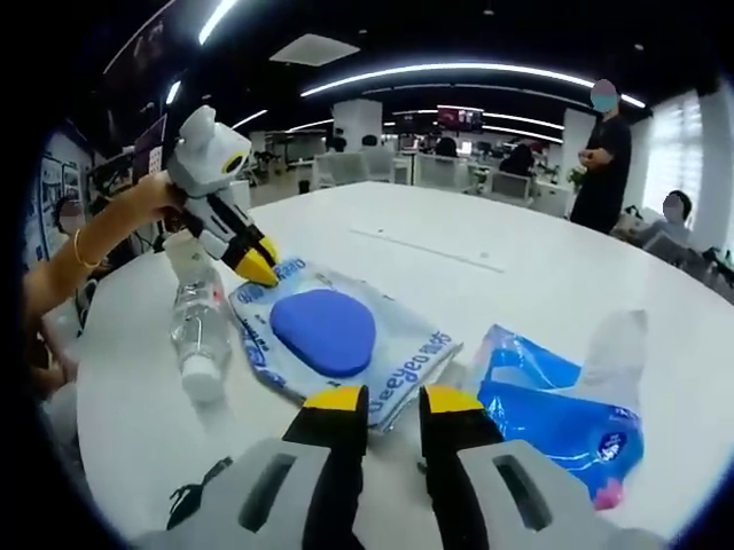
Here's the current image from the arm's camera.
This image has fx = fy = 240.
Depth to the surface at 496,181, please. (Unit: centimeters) ~248.3 cm
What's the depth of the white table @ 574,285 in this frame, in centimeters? ~30.4 cm
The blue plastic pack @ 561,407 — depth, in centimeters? ~8.8 cm
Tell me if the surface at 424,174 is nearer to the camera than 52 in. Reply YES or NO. NO
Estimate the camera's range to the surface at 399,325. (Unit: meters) ~0.208 m
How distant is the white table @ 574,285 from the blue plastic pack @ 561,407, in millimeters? ~303 mm
